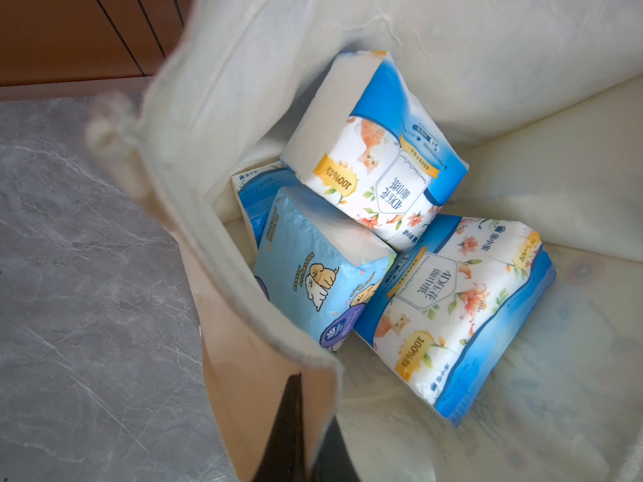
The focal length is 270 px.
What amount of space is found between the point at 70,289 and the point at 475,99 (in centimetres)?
43.4

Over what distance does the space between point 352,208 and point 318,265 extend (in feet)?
0.13

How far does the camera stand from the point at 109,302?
30.6cm

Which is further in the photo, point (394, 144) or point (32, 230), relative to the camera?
point (32, 230)

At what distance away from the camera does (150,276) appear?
1.040 feet

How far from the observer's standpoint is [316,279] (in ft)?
0.59

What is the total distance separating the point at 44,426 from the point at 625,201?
21.13 inches

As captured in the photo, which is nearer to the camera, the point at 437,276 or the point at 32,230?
the point at 437,276

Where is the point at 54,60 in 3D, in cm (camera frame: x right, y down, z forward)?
(-32.5, -20.6, 31.0)

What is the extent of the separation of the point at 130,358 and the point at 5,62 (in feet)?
1.18

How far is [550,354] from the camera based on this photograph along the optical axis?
19.7 cm

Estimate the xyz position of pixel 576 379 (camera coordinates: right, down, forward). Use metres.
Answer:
(0.167, 0.085, 0.186)

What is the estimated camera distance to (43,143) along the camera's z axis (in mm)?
310

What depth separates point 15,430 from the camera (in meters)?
0.27

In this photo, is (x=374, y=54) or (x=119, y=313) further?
(x=119, y=313)

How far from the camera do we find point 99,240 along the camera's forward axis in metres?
0.31

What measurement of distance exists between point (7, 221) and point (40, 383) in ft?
0.58

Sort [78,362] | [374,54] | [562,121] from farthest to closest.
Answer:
[78,362]
[562,121]
[374,54]

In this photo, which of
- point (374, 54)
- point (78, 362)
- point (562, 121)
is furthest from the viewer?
point (78, 362)

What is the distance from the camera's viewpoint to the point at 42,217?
302 mm

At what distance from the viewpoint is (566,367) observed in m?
0.19

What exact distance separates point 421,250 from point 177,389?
1.003ft

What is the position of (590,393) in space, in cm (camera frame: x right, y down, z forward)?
(17.0, 9.0, 18.0)
